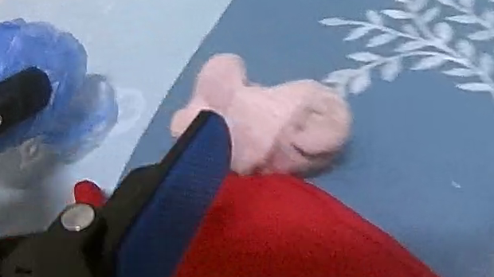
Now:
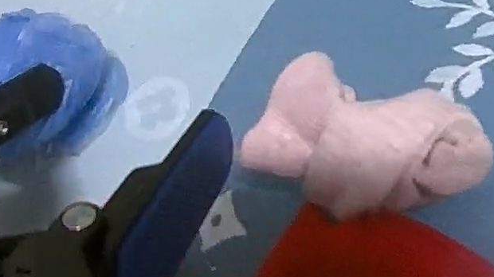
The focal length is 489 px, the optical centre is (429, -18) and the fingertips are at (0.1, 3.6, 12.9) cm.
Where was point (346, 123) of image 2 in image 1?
[242, 100]
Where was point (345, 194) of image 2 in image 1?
[242, 153]
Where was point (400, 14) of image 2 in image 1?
[310, 32]
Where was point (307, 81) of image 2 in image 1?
[220, 73]
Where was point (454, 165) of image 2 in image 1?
[320, 130]
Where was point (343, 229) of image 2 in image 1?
[240, 181]
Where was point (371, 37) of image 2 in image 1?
[285, 51]
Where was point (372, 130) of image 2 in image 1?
[260, 104]
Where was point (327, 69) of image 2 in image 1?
[236, 65]
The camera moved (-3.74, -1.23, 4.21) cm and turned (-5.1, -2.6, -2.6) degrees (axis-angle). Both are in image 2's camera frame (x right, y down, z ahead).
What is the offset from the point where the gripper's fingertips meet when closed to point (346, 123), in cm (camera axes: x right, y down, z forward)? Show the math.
Match in image 1: (242, 100)
Lens distortion: too large to triangulate
Depth ≈ 12.0 cm
Right of the camera ≈ -2.1 cm
Down from the camera ≈ 3.6 cm
From the fingertips = (right, down, depth) − fingertips = (-2.1, 3.6, 12.0) − (0.1, 3.6, 12.9) = (-2.2, 0.0, -0.9) cm
Between the fingers? maybe
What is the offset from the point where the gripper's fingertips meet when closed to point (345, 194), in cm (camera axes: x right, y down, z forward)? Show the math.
Match in image 1: (242, 153)
Lens distortion: noticeable, but triangulation still works here
With the camera's turn undone = (242, 153) rotated by (5.1, 2.6, 2.6) degrees = (265, 95)
Disparity in y = 95 − 194 = -99 px
Pixels from centre = 95 − (-18) = 113 px
Depth = (focal length × move down − pixels from centre × move ahead) ÷ disparity = (489 × (-1.23) − 113 × 4.21) ÷ (-99) = (-601.47 − 475.73) ÷ (-99) = -1077.2 ÷ (-99) = 10.9 cm
Right of the camera ≈ -2.0 cm
Down from the camera ≈ 5.1 cm
From the fingertips = (right, down, depth) − fingertips = (-2.0, 5.1, 10.9) − (0.1, 3.6, 12.9) = (-2.1, 1.5, -2.0) cm
Between the fingers? maybe
